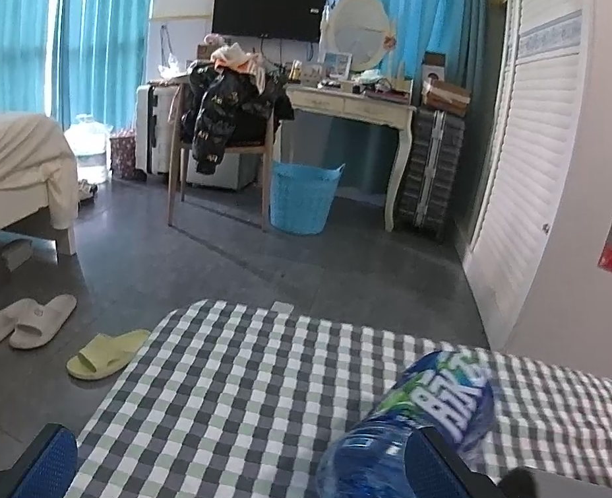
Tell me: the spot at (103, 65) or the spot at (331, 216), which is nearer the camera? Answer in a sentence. The spot at (331, 216) sits closer.
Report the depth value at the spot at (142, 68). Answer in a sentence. Its depth is about 2.77 metres.
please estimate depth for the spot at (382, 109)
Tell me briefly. Maybe 2.06 metres.
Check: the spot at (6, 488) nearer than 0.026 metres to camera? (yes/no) No.
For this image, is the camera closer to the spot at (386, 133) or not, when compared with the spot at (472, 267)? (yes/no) No.
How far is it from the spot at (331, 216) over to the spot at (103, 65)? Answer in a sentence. That's roughly 2.25 metres.
